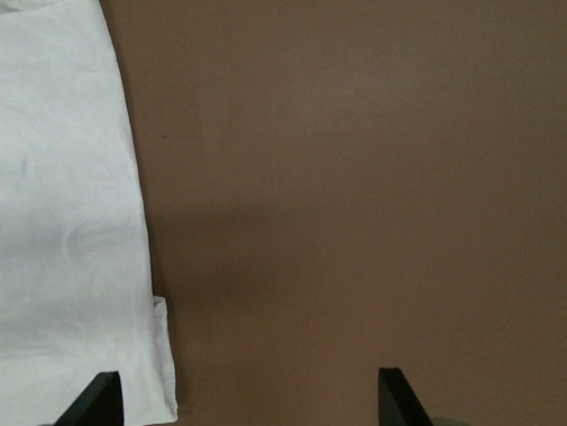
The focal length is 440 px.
Could you estimate how far the cloth at 30,172 is from the camera in cm? Round it.
=> Approximately 58 centimetres
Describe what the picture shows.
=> A folded white cloth lies at the left on a plain brown surface, with two black gripper fingers visible along the bottom edge.
Judging from the image, how far is the point at 92,24 from the cloth at 30,172 in cm? Round it.
=> Approximately 21 centimetres
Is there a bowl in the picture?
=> No
Checking: how far is the brown table at 390,148 from my camera right now in cm? Round it.
=> Approximately 58 centimetres
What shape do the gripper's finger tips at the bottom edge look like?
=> Pointed, roughly triangular
Please tell me the depth of the point at 49,329 as seen from the camera. In cm, please. Round it.
=> Approximately 61 centimetres
